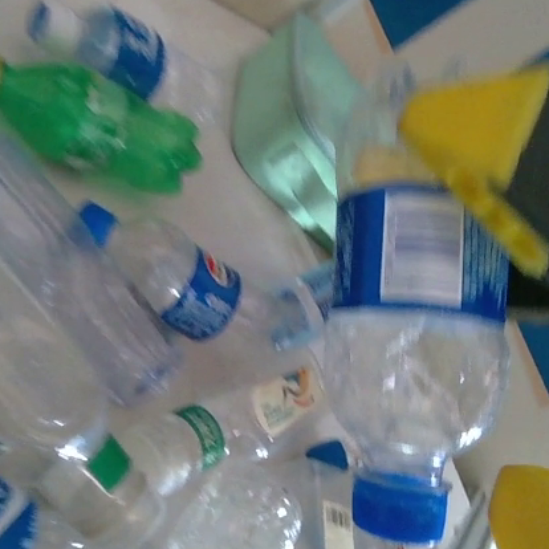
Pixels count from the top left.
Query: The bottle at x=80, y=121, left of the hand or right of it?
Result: left
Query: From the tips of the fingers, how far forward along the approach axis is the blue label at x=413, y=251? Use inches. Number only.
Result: 3.3
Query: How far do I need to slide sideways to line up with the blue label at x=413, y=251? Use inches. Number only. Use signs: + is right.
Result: 2.2
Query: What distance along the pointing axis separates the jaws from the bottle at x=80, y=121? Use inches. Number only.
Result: 10.1
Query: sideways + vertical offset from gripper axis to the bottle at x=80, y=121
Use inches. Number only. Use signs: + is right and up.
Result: -3.6, 1.3
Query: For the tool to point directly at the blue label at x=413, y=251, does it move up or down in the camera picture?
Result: up
